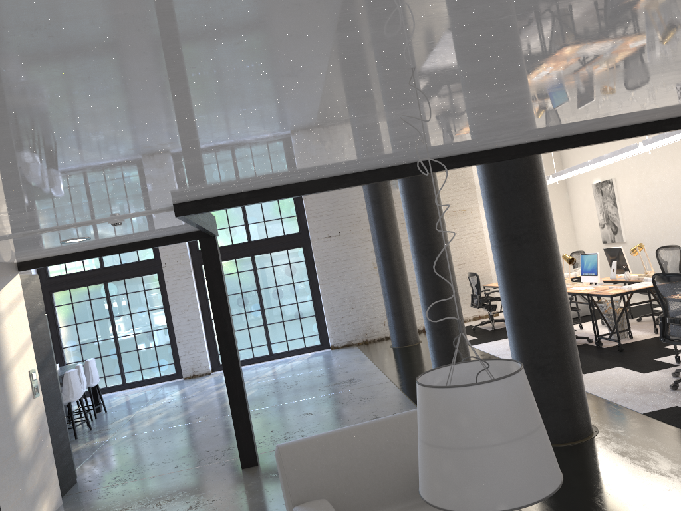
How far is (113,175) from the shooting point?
2.53 metres

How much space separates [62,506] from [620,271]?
7764mm

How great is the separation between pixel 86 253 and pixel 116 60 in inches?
182

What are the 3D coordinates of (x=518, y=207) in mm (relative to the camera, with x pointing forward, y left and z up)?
(4659, -1405, 453)

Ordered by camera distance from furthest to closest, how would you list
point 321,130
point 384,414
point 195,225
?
point 384,414
point 195,225
point 321,130

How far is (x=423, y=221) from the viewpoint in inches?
304

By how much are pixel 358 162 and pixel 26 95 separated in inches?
83.6

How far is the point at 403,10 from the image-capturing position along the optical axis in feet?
4.48

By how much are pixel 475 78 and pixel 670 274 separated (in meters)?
4.29

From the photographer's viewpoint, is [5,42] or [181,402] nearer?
[5,42]

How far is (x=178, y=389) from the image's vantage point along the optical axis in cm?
1073

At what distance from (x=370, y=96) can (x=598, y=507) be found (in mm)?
2926

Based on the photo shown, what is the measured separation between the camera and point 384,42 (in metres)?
1.55

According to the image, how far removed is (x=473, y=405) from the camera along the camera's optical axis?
165 centimetres

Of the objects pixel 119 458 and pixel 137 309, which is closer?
pixel 119 458

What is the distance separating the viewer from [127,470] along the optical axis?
243 inches

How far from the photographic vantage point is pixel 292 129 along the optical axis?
7.58 feet

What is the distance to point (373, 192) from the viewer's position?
10.8 meters

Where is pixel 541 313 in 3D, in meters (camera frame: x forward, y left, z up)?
(4.66, -1.58, -0.39)

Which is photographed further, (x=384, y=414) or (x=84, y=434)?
(x=84, y=434)

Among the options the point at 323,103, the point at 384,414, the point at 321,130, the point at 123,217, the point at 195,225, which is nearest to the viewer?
the point at 323,103

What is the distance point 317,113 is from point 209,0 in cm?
101

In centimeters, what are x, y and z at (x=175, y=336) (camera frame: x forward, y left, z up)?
(1181, 330, -144)
